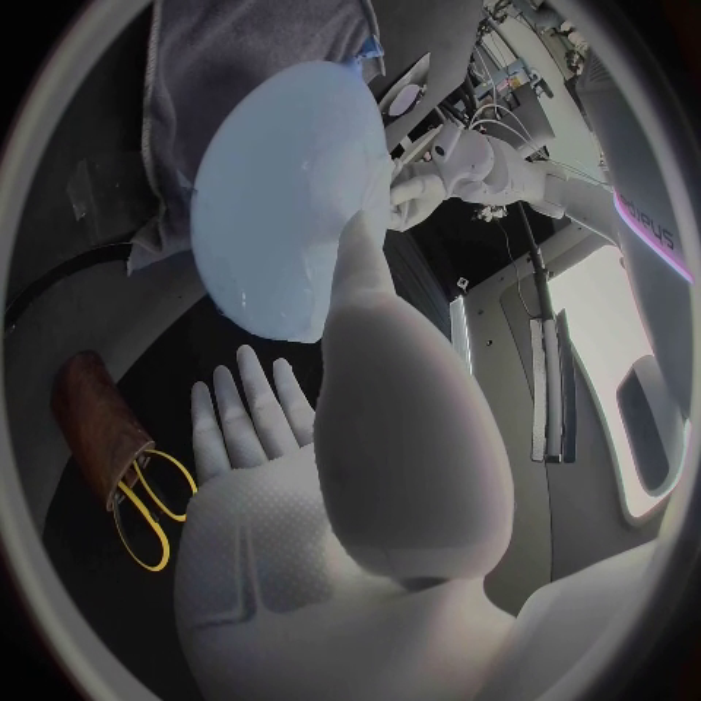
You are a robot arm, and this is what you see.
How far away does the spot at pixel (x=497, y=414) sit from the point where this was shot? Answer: ~123.7 centimetres.
